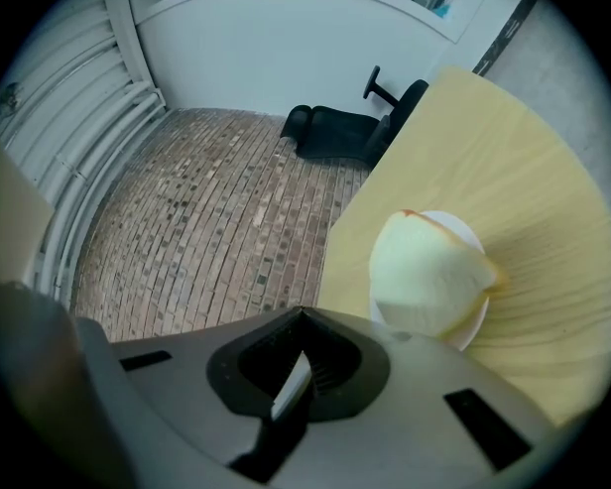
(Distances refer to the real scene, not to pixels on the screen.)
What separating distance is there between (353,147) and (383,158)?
0.706m

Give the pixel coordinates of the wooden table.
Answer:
(539, 207)

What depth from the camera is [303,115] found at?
877 millimetres

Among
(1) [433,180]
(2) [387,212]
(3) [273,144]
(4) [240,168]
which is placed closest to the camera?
(1) [433,180]

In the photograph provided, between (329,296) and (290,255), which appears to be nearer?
(329,296)

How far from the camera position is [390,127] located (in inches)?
18.23

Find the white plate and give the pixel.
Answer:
[476, 328]

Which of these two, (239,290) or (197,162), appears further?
(197,162)

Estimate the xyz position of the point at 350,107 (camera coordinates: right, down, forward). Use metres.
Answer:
(0.360, -1.063, 0.890)

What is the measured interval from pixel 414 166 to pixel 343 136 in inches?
35.87

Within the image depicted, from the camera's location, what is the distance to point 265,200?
828 mm

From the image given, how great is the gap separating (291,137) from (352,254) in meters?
0.921

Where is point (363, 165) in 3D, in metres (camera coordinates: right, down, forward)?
(0.459, -0.620, 1.049)

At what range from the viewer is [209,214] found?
0.750 meters

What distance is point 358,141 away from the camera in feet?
2.733

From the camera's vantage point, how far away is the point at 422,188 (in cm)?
16.1

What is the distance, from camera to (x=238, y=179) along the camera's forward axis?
0.843 meters

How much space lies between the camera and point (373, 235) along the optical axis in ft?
0.884

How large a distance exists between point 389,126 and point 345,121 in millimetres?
598
